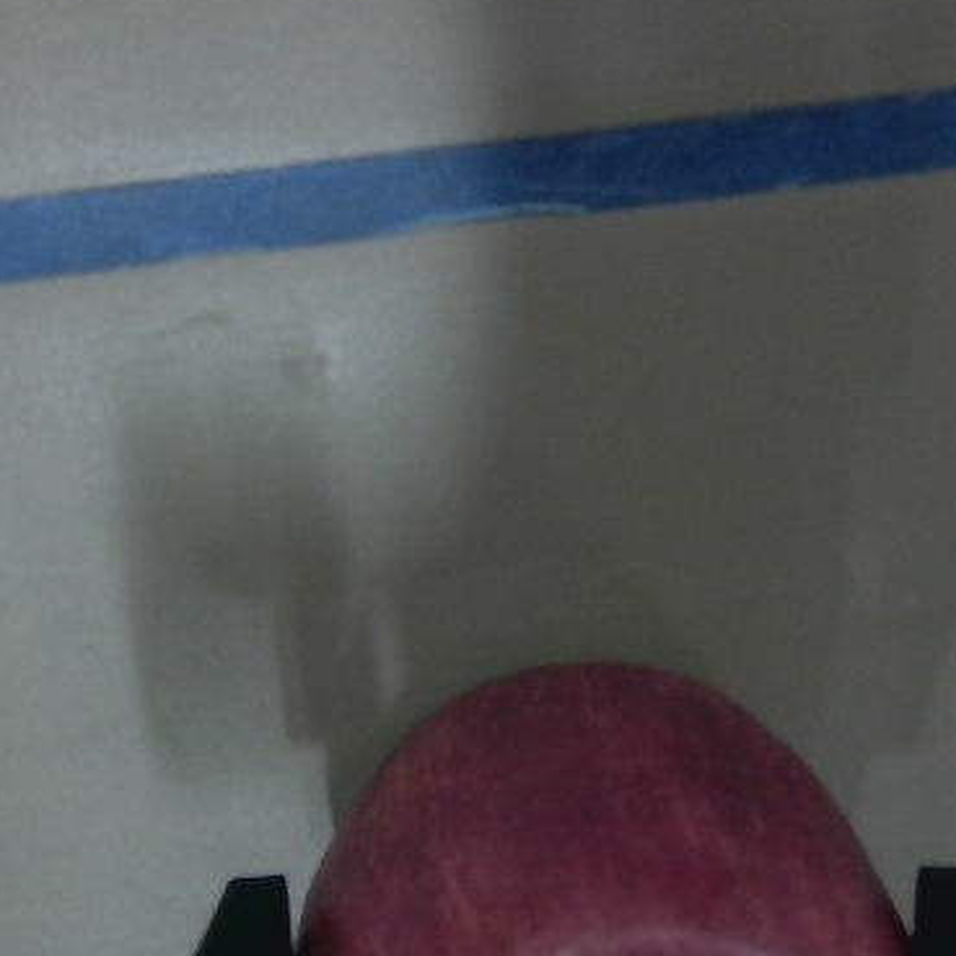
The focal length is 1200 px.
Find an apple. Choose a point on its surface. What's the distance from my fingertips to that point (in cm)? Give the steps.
Where the fingertips would meet: pixel (597, 913), depth ≈ 16.0 cm
Apple: pixel (591, 892), depth ≈ 12.2 cm
Forward = object depth - fingertip depth = 12.2 - 16.0 = -3.8 cm
Right of the fingertips ≈ -0.3 cm
Down from the fingertips ≈ -1.6 cm
Distance = √(forward² + right² + down²) = √((-3.8)² + (-0.3)² + (-1.6)²) = 4.1 cm
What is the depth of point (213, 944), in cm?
13.1
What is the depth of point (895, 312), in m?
0.154
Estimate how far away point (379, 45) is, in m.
0.139
